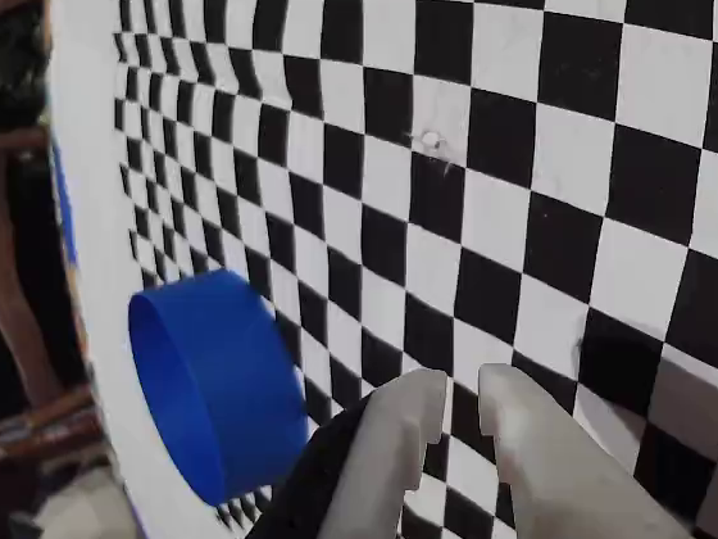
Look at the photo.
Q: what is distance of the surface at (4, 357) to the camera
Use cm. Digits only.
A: 107.9
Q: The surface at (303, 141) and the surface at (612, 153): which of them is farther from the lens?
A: surface at (303, 141)
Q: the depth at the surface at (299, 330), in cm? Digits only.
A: 25.9
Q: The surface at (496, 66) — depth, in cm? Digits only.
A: 14.9
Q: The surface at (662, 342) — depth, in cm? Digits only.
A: 13.2
